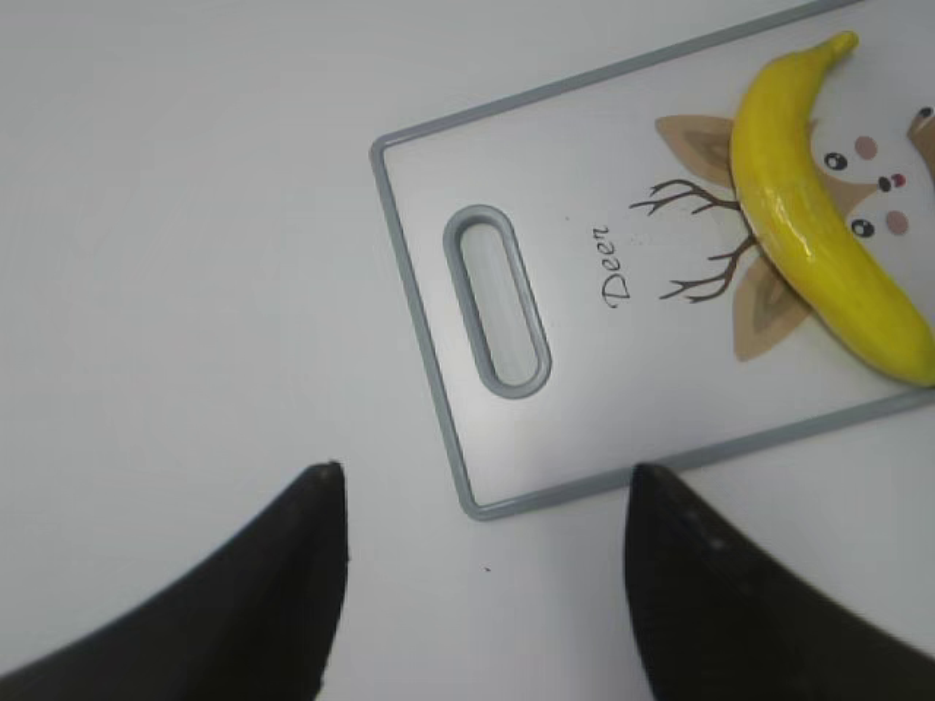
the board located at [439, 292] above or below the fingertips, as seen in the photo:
above
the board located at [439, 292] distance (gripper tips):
28.6 cm
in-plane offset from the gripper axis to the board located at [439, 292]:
left: 2.2 cm, down: 5.0 cm
